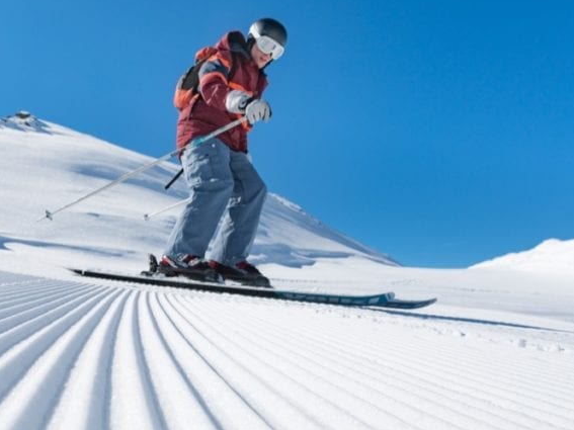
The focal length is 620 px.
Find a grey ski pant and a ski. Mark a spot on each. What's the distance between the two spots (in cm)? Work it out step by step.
Grey ski pant: at (216, 198), depth ~ 344.0 cm
Ski: at (267, 292), depth ~ 311.9 cm
Difference in the image plane ~ 53.9 cm
Depth difference = 344.0 - 311.9 = 32.1 cm
Straight-line distance = sqrt(difference in the image plane**2 + depth difference**2) = sqrt(53.9**2 + 32.1**2) = 62.7 cm
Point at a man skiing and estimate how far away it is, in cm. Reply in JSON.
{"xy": [223, 159], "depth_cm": 351.2}
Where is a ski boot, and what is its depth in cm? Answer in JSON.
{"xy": [241, 273], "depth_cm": 355.5}
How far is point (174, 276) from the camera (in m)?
3.46
